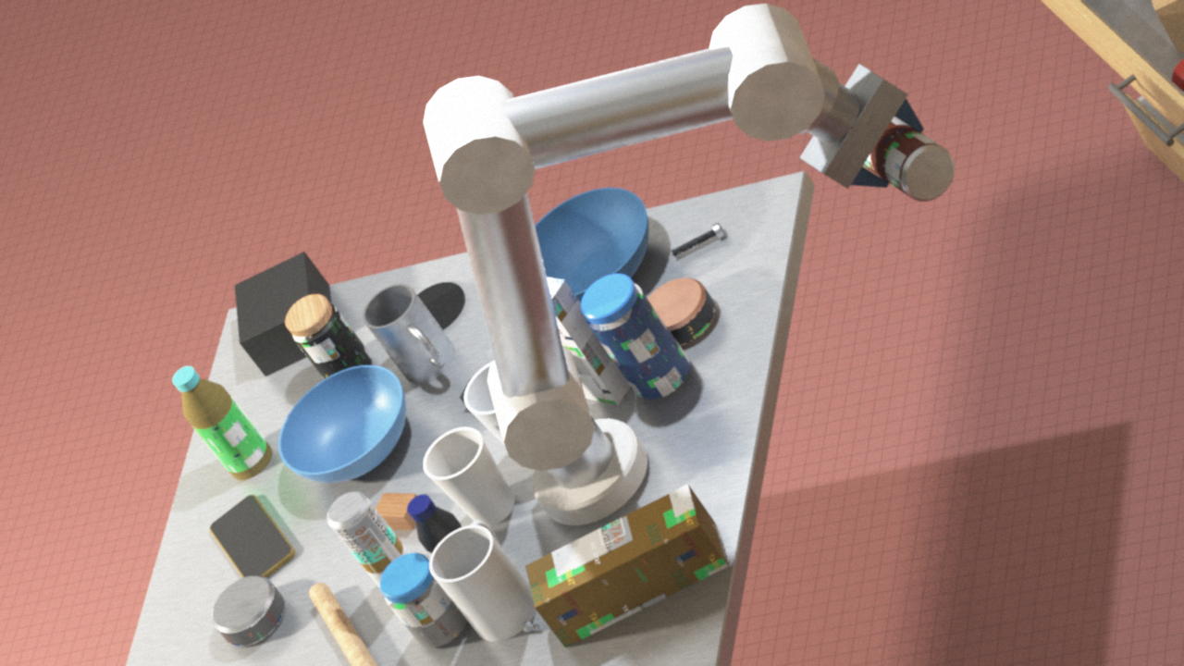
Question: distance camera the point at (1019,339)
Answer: 19.4 feet.

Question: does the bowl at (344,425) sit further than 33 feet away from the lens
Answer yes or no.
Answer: No.

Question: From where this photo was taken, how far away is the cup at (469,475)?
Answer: 16.7 feet.

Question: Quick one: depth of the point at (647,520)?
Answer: 16.2 feet.

